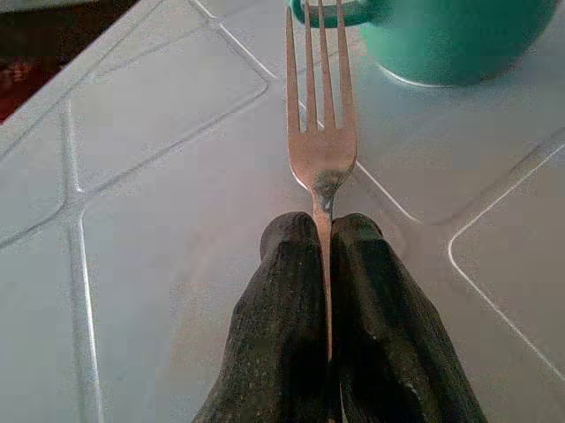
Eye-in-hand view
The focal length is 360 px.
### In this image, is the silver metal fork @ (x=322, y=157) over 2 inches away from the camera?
yes

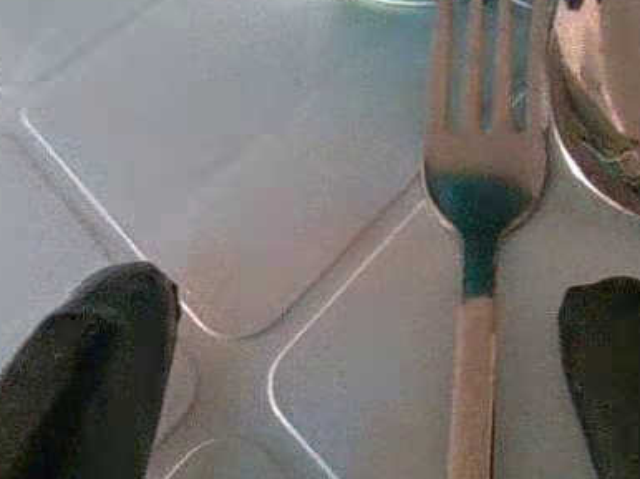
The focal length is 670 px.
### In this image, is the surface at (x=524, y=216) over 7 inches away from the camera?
no

